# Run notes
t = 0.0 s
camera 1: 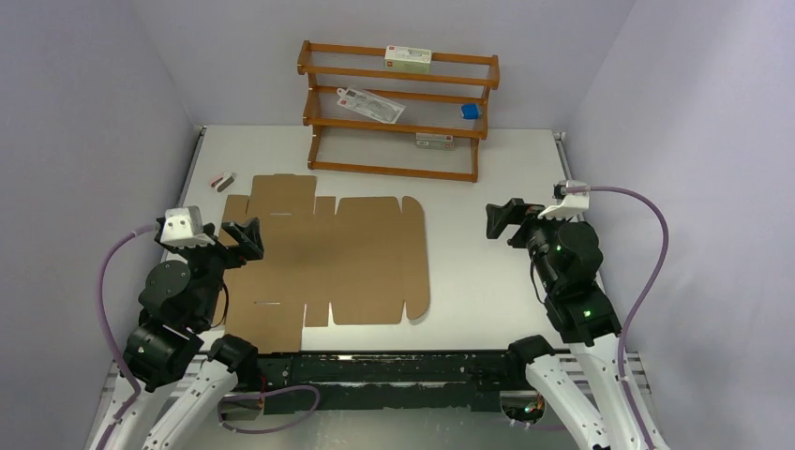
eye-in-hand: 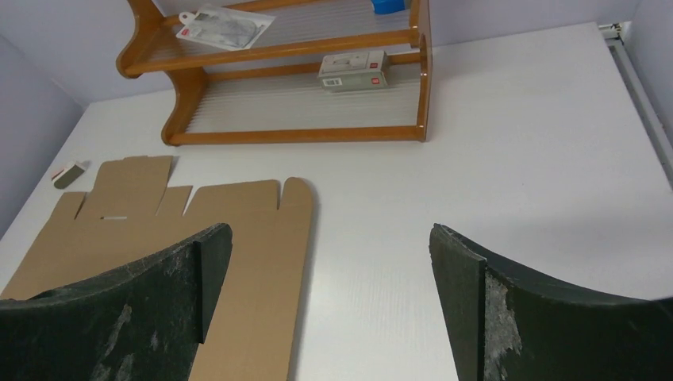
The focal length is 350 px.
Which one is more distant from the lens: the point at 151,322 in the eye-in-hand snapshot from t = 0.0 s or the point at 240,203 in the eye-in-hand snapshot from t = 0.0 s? the point at 240,203 in the eye-in-hand snapshot from t = 0.0 s
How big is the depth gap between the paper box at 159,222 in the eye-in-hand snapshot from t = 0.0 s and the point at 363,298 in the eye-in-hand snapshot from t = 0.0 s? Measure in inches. 6.1 in
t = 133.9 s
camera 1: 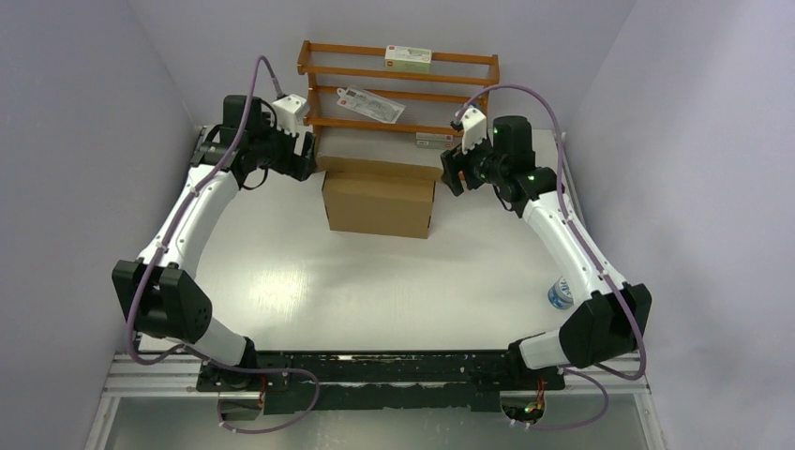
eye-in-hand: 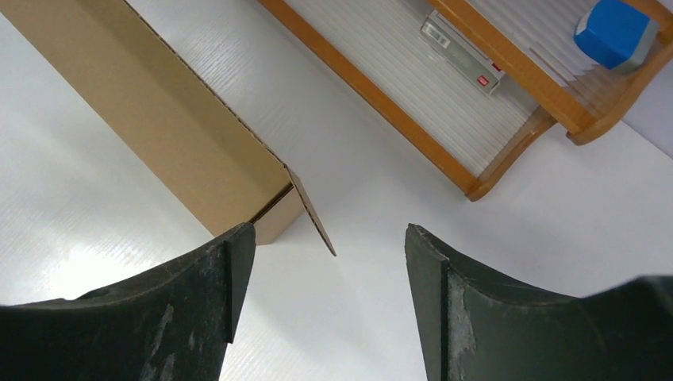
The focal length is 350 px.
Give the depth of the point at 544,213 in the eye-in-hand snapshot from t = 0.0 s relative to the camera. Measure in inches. 16.3 in
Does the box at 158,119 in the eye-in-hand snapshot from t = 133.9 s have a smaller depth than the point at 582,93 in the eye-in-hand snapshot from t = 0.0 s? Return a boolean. true
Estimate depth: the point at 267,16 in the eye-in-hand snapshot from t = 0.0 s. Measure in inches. 20.9 in
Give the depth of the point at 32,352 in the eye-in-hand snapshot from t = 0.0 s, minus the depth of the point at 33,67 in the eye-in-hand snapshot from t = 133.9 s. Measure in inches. -13.0 in
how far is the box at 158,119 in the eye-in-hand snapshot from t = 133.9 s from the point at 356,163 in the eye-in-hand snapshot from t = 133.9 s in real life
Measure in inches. 9.2 in
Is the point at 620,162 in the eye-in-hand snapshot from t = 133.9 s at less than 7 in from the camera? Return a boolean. false
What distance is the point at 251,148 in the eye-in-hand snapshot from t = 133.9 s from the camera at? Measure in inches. 8.3 in
